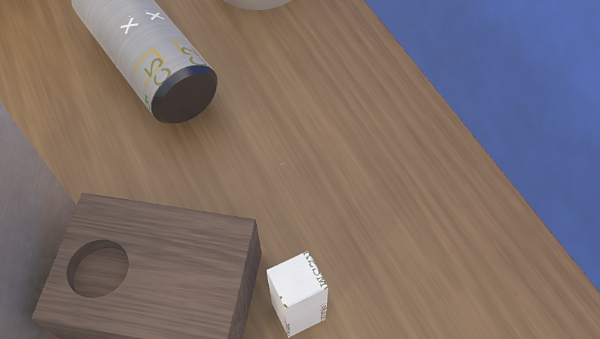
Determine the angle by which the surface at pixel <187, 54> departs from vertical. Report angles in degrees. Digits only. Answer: 59
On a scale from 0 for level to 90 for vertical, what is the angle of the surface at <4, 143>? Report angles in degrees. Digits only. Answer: 90
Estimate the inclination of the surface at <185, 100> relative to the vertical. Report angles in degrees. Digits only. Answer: 0
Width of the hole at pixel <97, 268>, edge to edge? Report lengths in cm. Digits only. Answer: 3.4
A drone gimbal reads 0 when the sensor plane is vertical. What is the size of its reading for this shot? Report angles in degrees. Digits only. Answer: 60
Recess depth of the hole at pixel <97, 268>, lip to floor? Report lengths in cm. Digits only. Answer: 1.2
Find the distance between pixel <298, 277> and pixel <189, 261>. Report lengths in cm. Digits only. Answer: 6.3
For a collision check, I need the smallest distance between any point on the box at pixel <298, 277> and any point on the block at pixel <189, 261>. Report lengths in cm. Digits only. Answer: 1.3
